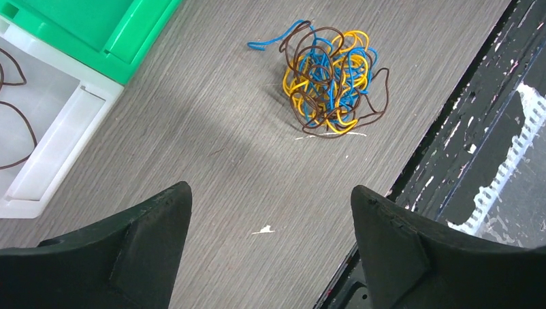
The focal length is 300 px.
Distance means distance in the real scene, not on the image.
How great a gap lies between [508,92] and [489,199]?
133mm

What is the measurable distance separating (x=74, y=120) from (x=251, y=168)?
0.149 metres

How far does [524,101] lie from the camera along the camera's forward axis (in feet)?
1.169

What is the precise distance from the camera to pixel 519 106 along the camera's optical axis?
0.355 metres

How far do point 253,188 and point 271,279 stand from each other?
0.102 meters

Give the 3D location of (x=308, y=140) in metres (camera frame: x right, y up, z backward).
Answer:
(0.036, 0.014, -0.299)

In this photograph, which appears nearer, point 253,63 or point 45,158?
point 45,158

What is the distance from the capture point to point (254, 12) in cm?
26.8

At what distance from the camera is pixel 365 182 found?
322 millimetres

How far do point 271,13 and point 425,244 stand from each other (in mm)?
253

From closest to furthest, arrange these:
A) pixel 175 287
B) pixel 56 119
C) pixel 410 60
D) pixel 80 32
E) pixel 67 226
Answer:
pixel 56 119 < pixel 80 32 < pixel 67 226 < pixel 175 287 < pixel 410 60

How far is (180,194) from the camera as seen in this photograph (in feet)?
0.429

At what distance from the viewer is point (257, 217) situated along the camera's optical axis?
297 millimetres

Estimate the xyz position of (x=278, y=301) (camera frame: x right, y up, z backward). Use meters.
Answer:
(0.006, -0.158, -0.317)

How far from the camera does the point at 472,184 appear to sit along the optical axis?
355 mm

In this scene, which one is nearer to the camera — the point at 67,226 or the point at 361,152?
the point at 67,226

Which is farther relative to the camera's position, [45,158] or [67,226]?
[67,226]

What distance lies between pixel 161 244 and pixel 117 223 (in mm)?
23

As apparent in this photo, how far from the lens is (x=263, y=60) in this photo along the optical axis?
27.6cm

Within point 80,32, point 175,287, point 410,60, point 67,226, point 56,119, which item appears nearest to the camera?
point 56,119

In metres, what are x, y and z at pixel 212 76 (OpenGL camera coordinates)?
(-0.055, 0.071, -0.267)

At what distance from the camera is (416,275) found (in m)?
0.080

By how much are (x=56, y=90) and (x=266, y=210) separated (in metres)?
0.210
